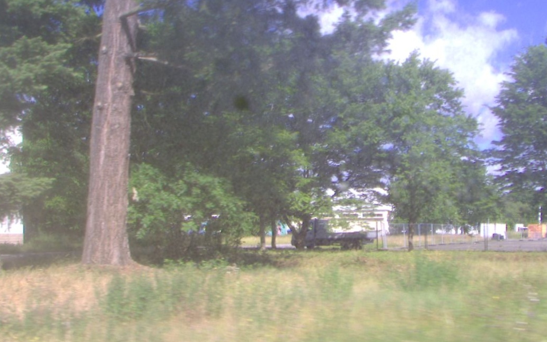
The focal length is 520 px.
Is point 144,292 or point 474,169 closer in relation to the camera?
point 144,292

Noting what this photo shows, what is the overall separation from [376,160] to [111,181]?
18.0 m

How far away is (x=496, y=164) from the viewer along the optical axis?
78.0 ft

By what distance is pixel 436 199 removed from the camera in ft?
80.4

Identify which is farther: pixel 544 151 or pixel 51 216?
pixel 51 216

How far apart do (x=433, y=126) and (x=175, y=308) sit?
23369 millimetres

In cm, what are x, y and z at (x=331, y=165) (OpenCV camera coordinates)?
(317, -26, 2842)

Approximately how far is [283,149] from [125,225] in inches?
498

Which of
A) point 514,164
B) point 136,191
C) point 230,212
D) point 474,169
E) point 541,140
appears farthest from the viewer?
point 474,169

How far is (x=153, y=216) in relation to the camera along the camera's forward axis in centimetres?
1213

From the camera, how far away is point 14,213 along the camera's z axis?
10679 millimetres

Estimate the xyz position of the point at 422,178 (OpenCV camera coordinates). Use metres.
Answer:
(7.14, 0.37, 24.63)

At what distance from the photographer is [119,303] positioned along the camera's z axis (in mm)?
7211

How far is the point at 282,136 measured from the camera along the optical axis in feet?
74.9

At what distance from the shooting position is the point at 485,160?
25500mm

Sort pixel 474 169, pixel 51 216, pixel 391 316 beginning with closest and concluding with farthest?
pixel 391 316 → pixel 474 169 → pixel 51 216

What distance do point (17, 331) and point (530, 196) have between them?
25.0 m

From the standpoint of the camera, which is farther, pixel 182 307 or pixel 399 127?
pixel 399 127

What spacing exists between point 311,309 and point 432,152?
17267 mm

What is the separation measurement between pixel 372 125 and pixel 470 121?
4.42 metres

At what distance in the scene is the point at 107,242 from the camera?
40.4ft

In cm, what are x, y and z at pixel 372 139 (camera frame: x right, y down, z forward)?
(466, -139, 2436)

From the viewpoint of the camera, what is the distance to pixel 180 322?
21.9 feet
